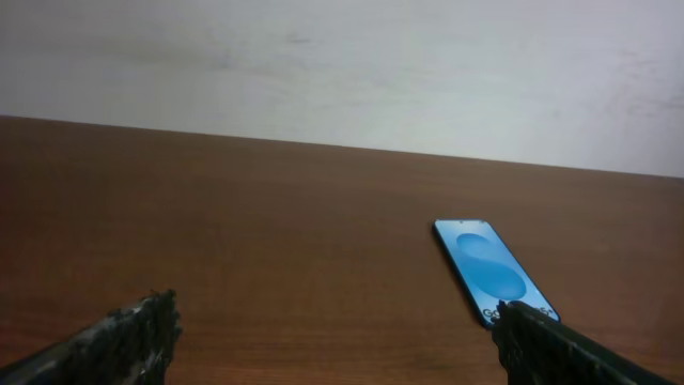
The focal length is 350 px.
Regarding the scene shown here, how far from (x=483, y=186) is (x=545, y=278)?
0.202 m

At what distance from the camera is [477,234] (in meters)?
0.415

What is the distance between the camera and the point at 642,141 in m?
0.627

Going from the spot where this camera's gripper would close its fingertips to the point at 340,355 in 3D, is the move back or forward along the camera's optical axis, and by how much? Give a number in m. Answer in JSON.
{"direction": "forward", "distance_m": 0.173}

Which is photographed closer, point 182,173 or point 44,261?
point 44,261

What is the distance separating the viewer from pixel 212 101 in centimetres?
58.8

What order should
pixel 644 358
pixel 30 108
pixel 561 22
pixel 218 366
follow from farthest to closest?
pixel 30 108
pixel 561 22
pixel 644 358
pixel 218 366

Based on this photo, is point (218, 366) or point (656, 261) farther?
point (656, 261)

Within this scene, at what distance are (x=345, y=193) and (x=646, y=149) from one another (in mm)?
582

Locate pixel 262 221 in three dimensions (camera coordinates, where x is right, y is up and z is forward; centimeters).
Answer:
(-9.4, -3.4, 40.6)

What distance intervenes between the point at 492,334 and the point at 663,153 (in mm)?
613

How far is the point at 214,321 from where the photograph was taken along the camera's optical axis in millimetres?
284

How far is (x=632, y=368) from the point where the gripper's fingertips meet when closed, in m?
0.063

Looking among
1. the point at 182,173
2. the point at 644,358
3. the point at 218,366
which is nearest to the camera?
the point at 218,366

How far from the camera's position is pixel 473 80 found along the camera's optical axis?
573mm

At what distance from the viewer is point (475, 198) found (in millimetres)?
506

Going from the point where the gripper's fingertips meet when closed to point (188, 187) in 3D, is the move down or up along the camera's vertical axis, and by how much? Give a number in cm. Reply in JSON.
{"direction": "up", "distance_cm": 4.1}

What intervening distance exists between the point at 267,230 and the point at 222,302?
108 mm

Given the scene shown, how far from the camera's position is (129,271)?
32.0cm

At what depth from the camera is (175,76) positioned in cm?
56.7

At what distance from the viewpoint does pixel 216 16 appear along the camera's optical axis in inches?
20.54

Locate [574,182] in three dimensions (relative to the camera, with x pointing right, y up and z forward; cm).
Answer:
(39.8, 1.8, 59.1)

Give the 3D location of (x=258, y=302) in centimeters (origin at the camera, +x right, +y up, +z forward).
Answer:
(-7.4, -9.6, 30.4)

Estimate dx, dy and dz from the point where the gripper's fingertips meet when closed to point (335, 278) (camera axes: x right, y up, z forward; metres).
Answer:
(-0.007, -0.050, 0.244)

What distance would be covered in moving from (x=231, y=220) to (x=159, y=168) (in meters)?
0.170

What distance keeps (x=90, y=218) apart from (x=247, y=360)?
0.856 ft
